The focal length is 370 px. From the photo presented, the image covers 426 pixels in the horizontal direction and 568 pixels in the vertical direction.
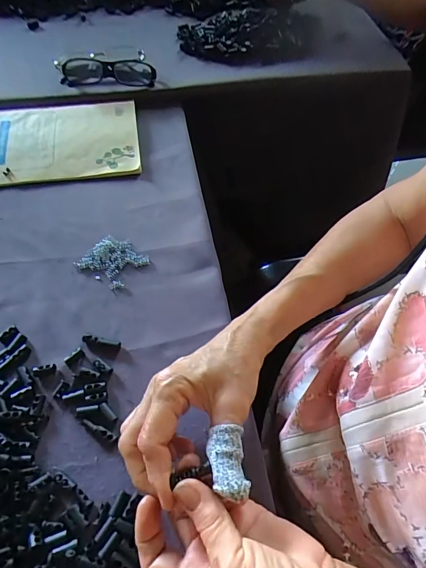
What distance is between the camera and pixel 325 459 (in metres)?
0.30

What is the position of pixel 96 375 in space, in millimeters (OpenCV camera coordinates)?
(-104, 81, 329)

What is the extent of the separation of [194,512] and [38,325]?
0.24 m

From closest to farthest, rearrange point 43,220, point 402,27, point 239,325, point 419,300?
point 419,300, point 239,325, point 43,220, point 402,27

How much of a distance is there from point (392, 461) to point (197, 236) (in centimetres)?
28.1

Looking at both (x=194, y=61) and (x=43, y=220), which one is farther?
(x=194, y=61)

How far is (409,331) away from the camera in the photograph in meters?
0.24

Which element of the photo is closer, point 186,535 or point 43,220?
point 186,535

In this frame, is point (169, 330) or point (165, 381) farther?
point (169, 330)

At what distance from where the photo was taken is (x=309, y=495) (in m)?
0.29

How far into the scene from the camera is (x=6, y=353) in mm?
341

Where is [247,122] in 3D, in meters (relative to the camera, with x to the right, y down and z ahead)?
(0.055, -0.255, 0.583)

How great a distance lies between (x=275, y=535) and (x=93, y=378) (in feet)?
0.62

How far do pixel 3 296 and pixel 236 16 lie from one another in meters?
0.61

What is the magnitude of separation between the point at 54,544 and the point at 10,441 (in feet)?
0.28

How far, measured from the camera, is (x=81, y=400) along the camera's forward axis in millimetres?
318

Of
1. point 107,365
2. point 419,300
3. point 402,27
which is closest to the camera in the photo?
point 419,300

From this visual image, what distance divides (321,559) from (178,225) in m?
0.33

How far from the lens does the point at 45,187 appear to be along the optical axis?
457 mm

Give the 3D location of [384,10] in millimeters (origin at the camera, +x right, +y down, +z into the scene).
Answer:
(307, -491, 663)

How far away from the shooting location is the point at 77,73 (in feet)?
1.80

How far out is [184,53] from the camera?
0.61 meters

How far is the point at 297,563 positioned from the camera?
0.669ft
